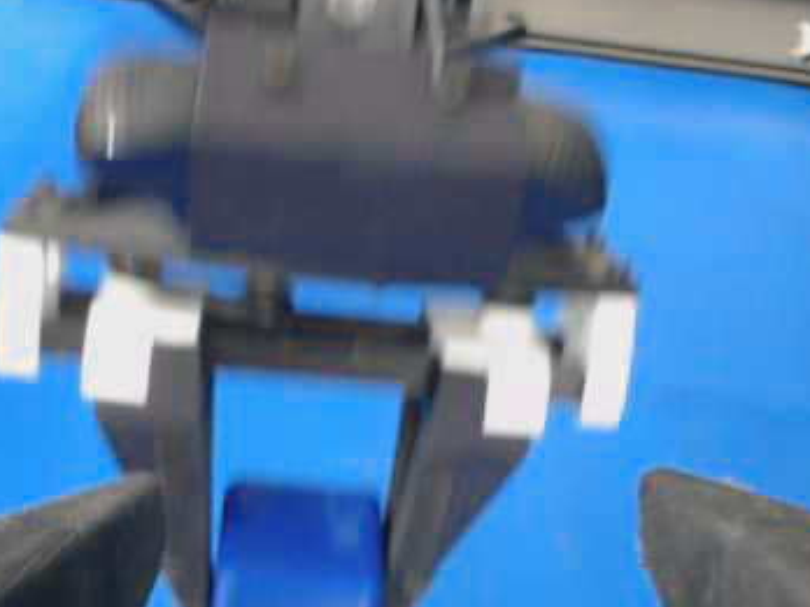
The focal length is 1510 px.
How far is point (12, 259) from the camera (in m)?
0.275
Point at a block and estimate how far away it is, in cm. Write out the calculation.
Location: (296, 601)
Endpoints: (217, 575), (381, 592)
Apparent size = sqrt((381 - 217)^2 + (592 - 575)^2) = 165 px
Actual size ≈ 3.2 cm
Distance from the camera = focal length * actual size / apparent size = 1510 * 3.2 / 165 = 29.3 cm
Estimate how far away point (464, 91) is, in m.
0.255
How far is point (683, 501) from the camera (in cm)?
14.3
